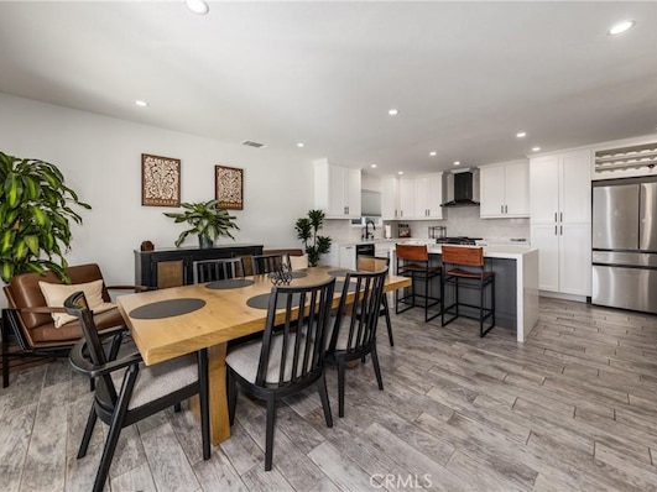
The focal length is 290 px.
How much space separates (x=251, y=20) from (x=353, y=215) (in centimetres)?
428

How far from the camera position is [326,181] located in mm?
5336

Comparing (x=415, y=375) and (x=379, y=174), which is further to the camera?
(x=379, y=174)

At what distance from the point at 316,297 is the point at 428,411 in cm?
117

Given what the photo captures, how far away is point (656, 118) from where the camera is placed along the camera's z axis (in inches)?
131

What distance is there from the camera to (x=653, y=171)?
12.9ft

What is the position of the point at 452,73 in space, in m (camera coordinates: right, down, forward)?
(1.00, -1.40, 2.37)

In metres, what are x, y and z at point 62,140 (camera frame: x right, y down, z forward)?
(-2.79, -1.11, 3.08)

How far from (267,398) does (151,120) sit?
11.3 feet

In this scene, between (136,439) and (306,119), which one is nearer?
(136,439)

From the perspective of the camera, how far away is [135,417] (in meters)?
1.34

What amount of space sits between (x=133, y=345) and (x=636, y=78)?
4.50m

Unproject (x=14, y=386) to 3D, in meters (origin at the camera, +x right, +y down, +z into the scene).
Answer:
(-2.43, 1.09, 2.27)

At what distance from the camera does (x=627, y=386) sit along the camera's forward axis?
2.22m

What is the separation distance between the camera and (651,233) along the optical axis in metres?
3.87

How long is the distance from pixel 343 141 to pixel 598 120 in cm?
303

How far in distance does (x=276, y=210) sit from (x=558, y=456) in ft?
14.2

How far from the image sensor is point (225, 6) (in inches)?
65.1

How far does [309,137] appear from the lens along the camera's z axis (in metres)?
4.07

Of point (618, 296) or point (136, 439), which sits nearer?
point (136, 439)

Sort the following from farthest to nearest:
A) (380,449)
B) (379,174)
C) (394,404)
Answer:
(379,174), (394,404), (380,449)

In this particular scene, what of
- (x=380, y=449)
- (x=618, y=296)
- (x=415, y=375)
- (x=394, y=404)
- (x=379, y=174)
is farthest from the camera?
(x=379, y=174)

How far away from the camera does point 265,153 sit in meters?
4.75
